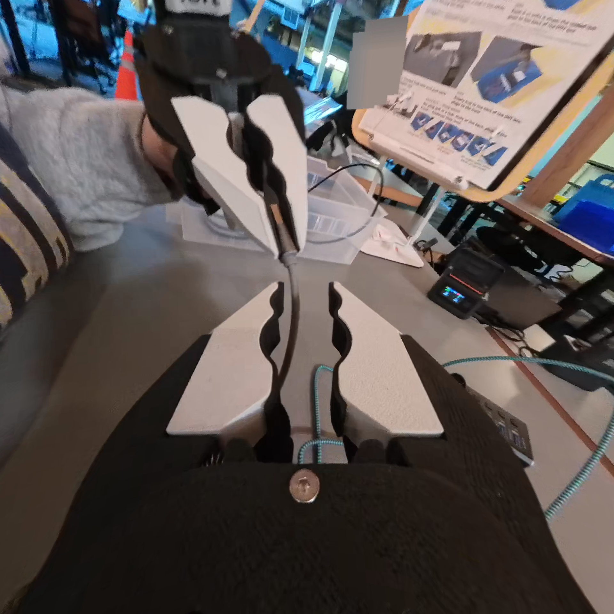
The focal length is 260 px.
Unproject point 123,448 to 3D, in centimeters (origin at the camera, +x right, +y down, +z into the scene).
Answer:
(-4.3, 3.3, 6.0)

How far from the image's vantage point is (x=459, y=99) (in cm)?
43.6

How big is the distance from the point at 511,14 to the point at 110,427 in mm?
719

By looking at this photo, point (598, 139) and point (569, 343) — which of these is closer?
point (569, 343)

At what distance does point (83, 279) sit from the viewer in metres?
0.252

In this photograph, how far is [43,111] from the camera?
20.3 cm

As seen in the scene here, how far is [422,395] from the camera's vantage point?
0.237 ft

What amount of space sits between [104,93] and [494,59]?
4548 mm

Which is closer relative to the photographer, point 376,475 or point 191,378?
point 376,475

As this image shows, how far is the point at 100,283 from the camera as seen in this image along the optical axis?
255 mm

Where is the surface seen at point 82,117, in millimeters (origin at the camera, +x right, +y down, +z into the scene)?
(-181, -152, 207)

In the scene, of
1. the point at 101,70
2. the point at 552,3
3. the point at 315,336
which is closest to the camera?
the point at 315,336

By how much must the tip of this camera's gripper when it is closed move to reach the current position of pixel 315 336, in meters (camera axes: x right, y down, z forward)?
(0.010, 0.047, 0.144)

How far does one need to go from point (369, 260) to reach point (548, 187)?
2.814 meters

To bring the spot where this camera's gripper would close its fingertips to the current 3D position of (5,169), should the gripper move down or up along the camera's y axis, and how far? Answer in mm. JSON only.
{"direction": "up", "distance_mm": 71}

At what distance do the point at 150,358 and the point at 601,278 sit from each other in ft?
7.087

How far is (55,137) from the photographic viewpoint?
0.206 metres

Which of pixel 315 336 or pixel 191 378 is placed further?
pixel 315 336

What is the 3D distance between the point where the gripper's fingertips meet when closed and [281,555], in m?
0.124

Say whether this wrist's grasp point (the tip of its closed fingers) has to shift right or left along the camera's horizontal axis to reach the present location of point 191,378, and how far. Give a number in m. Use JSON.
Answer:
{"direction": "left", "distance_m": 0.035}

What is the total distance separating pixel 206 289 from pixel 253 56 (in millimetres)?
208

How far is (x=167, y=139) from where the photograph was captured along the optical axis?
13.6cm

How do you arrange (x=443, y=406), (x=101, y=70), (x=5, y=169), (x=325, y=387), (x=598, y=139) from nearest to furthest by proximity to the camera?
(x=443, y=406), (x=5, y=169), (x=325, y=387), (x=598, y=139), (x=101, y=70)

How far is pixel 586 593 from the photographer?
193 millimetres

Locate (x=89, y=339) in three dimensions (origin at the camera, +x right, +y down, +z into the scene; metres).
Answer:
(-0.178, 0.026, 0.212)

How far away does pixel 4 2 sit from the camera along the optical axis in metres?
2.484

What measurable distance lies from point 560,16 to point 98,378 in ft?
2.332
